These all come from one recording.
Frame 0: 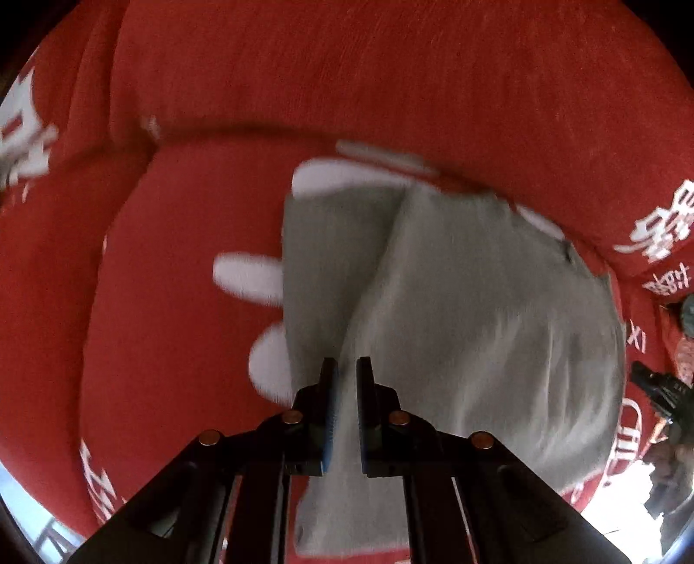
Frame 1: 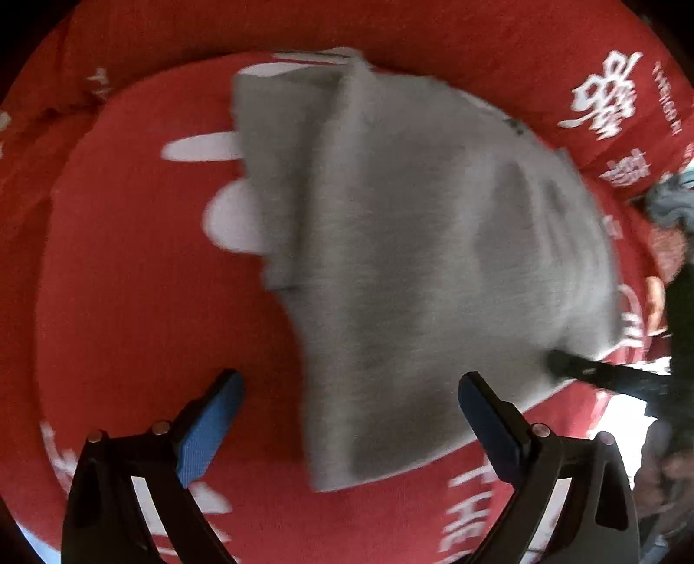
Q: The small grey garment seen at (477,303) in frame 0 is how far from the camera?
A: 0.167 m
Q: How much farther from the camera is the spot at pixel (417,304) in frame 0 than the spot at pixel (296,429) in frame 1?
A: 0.037 m
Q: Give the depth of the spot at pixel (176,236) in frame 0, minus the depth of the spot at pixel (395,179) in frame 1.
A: 0.028 m
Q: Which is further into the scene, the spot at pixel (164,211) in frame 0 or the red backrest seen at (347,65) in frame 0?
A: the spot at pixel (164,211) in frame 0
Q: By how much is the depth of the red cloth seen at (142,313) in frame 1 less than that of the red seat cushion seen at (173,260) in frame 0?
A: 0.052 m
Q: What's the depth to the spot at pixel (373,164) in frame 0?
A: 0.206 m
